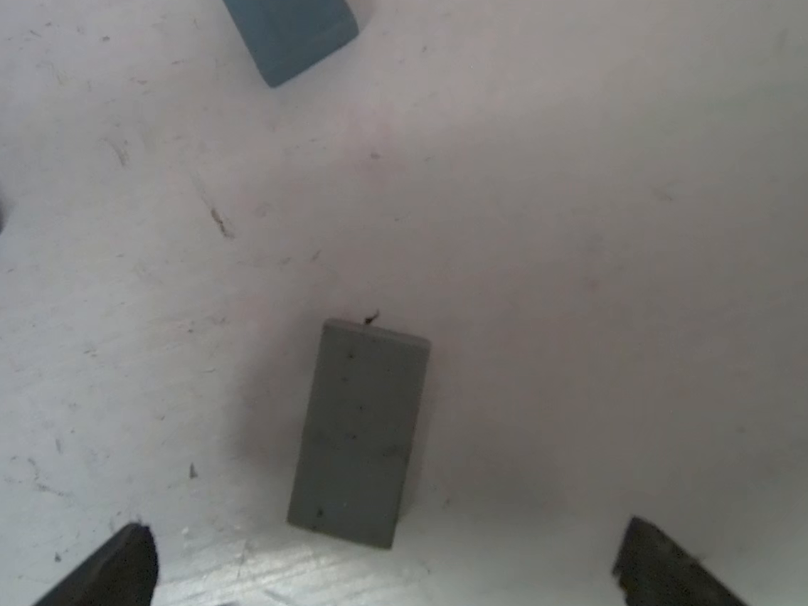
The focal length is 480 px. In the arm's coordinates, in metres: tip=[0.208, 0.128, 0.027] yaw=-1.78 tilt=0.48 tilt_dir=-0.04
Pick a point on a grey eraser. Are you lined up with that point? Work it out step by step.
Grey eraser: at (356, 437)
Spot straight below the gripper: (393, 513)
Error right in the image ≈ -0.010 m
Error up in the image ≈ 0.016 m
Image right, in the arm's axes = (cos(yaw), sin(yaw)) = (cos(-1.78), sin(-1.78)) = (-0.208, -0.978)
Image up, in the arm's axes = (-sin(yaw), cos(yaw)) = (0.978, -0.208)
Move = error right × image right + error up × image up = -0.010 × (-0.208, -0.978) + 0.016 × (0.978, -0.208) = (0.018, 0.006) m
Target = tip + move = (0.208, 0.128) + (0.018, 0.006) = (0.226, 0.134) m
Length of the move = √(0.018² + 0.006²) = 0.019 m
Lined up (within 0.02 m)? 0.019 < 0.02, so yes
